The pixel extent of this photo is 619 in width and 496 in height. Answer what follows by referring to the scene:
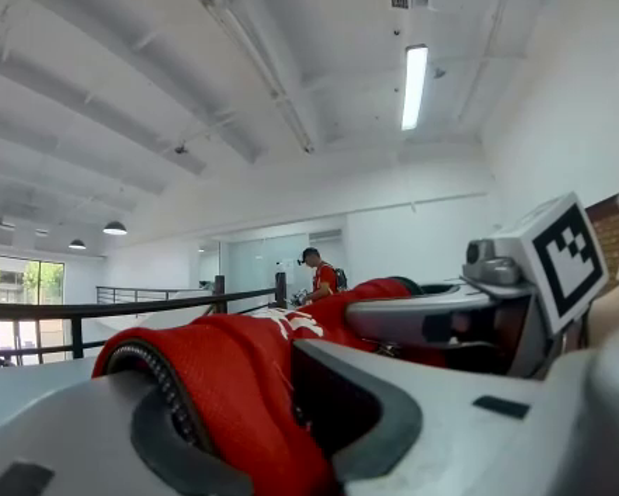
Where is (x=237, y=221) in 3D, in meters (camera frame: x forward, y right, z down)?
(3.848, -1.359, -0.509)

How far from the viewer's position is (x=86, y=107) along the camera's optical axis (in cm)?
161.1

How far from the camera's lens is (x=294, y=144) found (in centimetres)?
359.1

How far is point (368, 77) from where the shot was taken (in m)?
2.20

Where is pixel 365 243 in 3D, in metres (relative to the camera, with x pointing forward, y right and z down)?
(3.377, 0.891, -0.063)

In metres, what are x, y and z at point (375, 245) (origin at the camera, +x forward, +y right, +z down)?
(3.341, 1.039, -0.039)

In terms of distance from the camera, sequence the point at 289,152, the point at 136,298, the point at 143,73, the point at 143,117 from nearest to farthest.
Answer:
the point at 143,73 < the point at 143,117 < the point at 289,152 < the point at 136,298

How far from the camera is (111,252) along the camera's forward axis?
488.2cm

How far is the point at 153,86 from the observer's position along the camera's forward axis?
1.67 m

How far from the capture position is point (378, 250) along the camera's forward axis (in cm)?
332.7

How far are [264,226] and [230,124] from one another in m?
1.87

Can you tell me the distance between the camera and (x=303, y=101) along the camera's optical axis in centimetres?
244.6

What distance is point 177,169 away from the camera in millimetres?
3854

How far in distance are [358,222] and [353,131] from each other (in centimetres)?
153.1

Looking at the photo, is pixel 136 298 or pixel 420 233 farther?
pixel 136 298

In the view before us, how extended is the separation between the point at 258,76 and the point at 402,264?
3.20 metres

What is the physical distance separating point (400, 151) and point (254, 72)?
2527 millimetres

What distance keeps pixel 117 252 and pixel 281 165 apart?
569.3cm

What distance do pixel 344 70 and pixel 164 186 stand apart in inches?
186.19

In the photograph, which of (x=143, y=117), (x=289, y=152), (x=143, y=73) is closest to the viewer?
(x=143, y=73)

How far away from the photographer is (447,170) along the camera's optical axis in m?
3.04

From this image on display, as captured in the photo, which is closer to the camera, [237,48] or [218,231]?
[237,48]

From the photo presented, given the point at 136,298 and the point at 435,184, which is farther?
the point at 136,298
